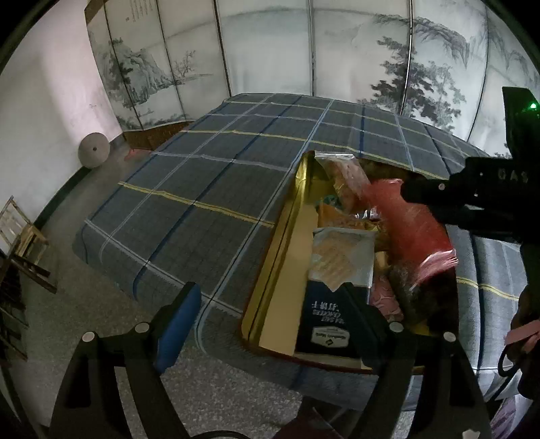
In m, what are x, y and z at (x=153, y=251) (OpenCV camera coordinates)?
(-0.149, 0.027, 0.237)

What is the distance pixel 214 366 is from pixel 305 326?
28.33 inches

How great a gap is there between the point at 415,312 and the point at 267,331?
5.32 inches

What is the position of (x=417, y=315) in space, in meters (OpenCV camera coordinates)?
(0.131, 0.075, 0.137)

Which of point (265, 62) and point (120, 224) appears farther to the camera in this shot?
point (265, 62)

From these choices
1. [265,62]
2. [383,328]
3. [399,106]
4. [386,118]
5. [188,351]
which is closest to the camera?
[383,328]

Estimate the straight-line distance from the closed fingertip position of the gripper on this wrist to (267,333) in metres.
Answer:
0.070

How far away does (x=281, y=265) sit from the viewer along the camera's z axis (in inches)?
8.39

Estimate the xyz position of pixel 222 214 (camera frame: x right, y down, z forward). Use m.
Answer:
(-0.060, -0.020, 0.266)

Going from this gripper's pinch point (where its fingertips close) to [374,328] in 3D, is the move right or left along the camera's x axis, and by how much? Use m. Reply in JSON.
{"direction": "right", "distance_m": 0.044}

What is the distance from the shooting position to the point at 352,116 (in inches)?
18.18

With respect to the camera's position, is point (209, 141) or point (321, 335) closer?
point (321, 335)

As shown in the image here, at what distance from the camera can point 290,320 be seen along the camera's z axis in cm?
17.7

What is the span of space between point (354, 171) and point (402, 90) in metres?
0.981

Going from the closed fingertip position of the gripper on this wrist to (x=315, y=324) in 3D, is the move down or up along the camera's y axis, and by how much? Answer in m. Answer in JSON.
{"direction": "down", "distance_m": 0.039}

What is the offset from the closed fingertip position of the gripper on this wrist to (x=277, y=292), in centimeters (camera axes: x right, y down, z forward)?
(0.9, 2.6, 6.4)

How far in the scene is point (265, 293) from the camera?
187 millimetres

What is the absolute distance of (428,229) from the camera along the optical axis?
0.144 m

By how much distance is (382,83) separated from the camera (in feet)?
2.422

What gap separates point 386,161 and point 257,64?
1.035 meters

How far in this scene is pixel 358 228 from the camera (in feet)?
0.605

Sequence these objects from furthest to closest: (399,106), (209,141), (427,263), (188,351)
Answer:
(399,106)
(188,351)
(209,141)
(427,263)

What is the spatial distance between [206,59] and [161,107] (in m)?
0.637

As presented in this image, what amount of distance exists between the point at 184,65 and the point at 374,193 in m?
1.528

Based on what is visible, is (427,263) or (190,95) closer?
(427,263)

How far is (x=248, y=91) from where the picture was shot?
1053mm

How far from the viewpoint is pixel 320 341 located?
0.466ft
